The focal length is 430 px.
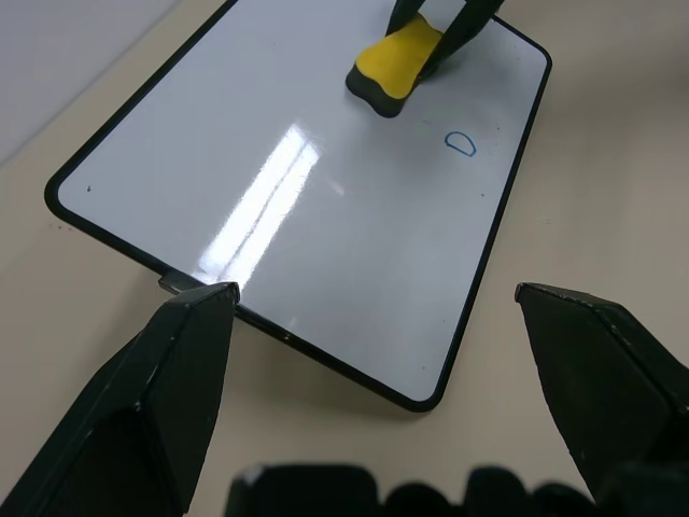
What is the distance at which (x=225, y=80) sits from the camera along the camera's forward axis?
0.631ft

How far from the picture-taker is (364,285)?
18.9 centimetres

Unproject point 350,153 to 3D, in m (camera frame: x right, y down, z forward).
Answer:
(0.003, -0.053, 0.208)

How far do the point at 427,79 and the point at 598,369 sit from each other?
20.8cm

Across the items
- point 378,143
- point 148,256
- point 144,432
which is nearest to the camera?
point 144,432

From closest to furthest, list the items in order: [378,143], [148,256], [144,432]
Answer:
[144,432], [148,256], [378,143]

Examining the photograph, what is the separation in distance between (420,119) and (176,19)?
0.205 meters

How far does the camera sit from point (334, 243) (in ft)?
0.622

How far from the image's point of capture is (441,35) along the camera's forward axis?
23.2 cm

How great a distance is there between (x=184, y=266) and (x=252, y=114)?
0.078 metres

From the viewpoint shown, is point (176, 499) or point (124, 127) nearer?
point (176, 499)

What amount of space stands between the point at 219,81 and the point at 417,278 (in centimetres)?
12.8

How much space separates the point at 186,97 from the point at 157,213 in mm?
57

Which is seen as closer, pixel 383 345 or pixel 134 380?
pixel 134 380

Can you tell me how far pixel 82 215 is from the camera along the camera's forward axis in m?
0.152

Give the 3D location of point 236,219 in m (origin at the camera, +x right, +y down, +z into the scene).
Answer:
(-0.045, -0.017, 0.175)

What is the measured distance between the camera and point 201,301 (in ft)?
0.266

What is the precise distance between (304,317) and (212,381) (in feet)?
0.296

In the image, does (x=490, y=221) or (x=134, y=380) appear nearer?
(x=134, y=380)

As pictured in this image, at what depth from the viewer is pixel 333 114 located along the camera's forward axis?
0.211 metres

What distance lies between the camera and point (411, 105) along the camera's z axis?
0.231m

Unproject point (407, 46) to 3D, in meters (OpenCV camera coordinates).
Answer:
(0.034, -0.116, 0.227)

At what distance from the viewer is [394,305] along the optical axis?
191 millimetres
